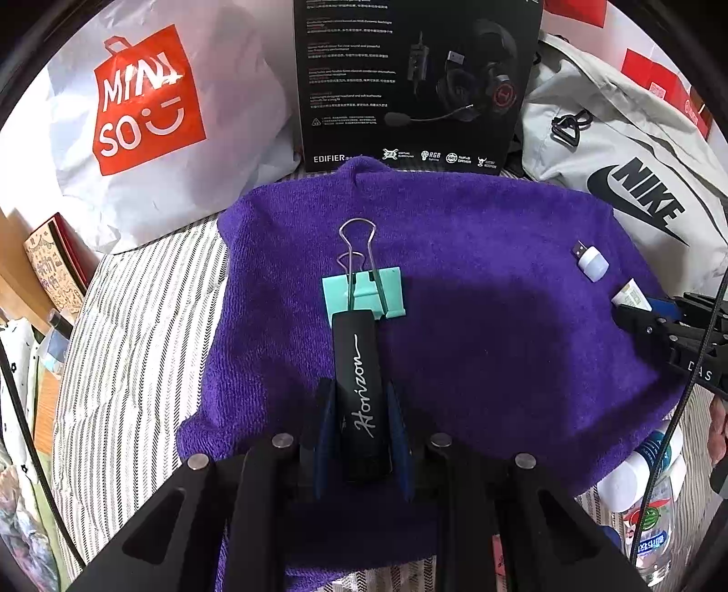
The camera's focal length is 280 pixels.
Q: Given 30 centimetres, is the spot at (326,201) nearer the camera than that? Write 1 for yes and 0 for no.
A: 1
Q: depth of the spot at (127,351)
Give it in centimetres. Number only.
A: 14.5
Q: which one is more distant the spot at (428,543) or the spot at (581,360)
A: spot at (581,360)
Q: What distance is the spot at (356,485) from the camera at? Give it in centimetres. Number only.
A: 10.5
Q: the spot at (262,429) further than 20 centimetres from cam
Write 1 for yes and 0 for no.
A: 0
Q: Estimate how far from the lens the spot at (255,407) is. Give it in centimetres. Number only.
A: 10.0
